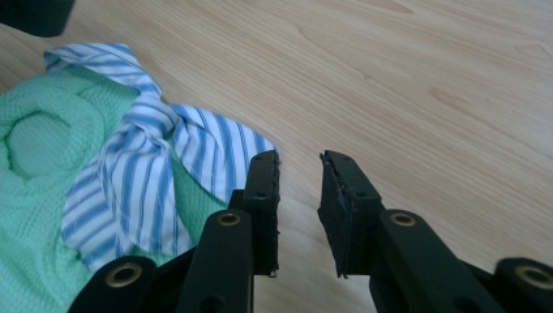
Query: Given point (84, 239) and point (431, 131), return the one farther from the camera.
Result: point (431, 131)
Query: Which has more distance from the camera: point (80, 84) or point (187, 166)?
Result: point (80, 84)
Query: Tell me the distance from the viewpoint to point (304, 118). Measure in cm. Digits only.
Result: 15.6
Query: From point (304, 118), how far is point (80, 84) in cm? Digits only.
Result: 11.7
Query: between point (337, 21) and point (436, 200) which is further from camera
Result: point (337, 21)
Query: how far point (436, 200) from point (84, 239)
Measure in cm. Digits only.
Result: 14.7
